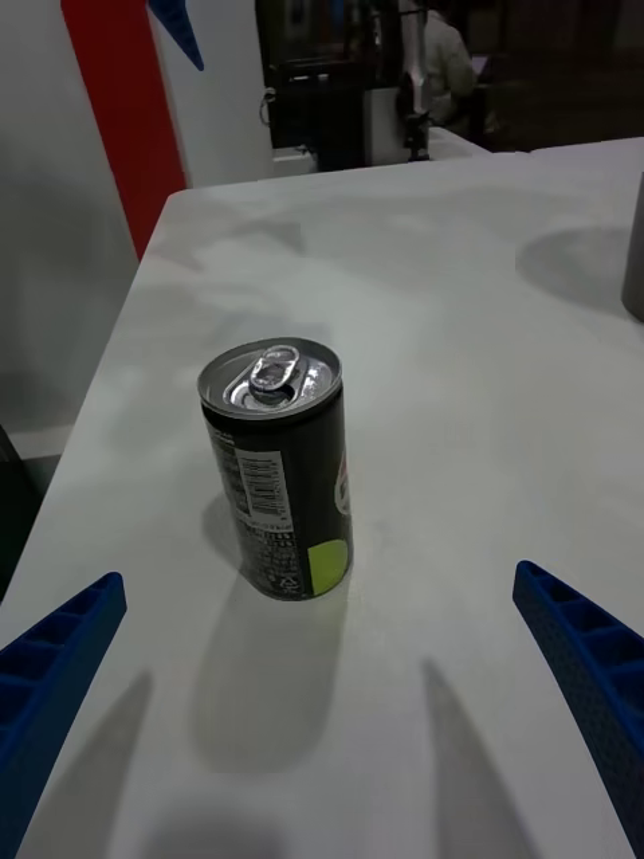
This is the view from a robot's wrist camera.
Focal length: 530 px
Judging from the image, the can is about 11.1 cm long.
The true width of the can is 4.6 cm.
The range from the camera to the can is 17.3 cm.
